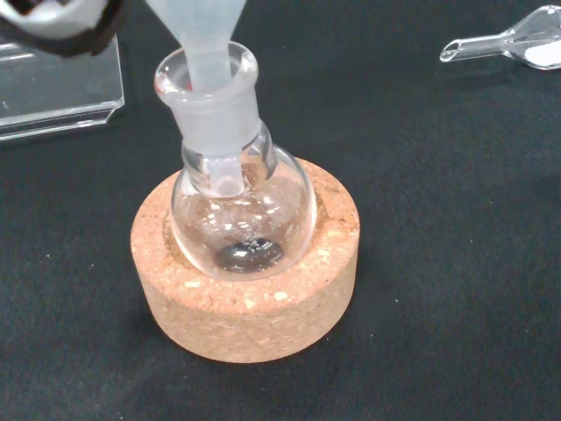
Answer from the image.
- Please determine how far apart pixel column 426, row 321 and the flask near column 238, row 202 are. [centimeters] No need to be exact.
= 8
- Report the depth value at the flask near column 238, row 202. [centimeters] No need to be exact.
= 17
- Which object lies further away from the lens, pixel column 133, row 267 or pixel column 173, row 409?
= pixel column 133, row 267
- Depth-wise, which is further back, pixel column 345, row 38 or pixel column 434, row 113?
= pixel column 345, row 38
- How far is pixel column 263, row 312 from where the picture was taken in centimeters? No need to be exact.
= 16
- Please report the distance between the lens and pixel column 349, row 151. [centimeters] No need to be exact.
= 26
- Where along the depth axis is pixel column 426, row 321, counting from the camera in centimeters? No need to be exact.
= 19
